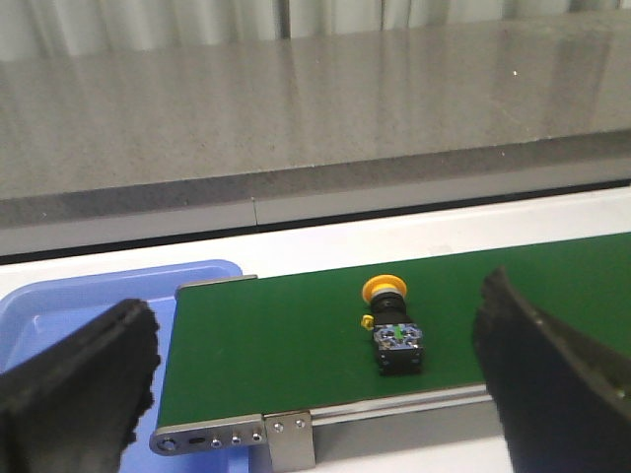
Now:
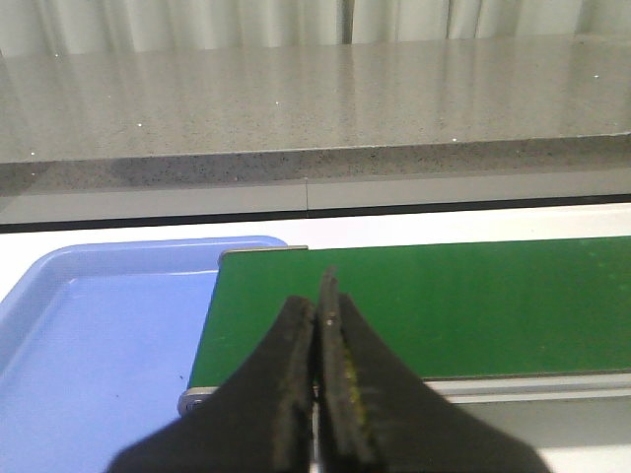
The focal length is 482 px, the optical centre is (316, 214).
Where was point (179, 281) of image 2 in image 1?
hidden
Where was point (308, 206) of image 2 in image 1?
[257, 221]
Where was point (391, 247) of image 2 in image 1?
[332, 270]
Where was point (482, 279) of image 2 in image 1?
[409, 296]
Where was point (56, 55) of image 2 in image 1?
out of view
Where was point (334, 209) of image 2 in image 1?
[282, 222]
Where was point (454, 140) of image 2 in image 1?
[386, 154]
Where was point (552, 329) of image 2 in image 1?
[465, 341]
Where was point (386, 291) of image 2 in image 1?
[328, 315]
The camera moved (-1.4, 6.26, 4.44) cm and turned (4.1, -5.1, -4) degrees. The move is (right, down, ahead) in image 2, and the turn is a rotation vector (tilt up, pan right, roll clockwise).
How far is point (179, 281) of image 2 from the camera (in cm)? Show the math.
Match in image 1: hidden, so can't triangulate
Estimated depth ≈ 50.7 cm
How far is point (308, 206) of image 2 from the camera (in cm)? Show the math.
Match in image 1: (257, 221)
Lens distortion: small
Without the rotation = (257, 221) rotated by (-4.1, 5.1, 4) degrees = (299, 253)
Shift in y = 253 − 206 = 47 px
Pixels from centre = 253 − 214 = 39 px
Depth = (focal length × move down − pixels from centre × move ahead) ÷ shift = (482 × 6.26 − 39 × 4.44) ÷ 47 = (3017.32 − 173.16) ÷ 47 = 2844.16 ÷ 47 = 60.5 cm
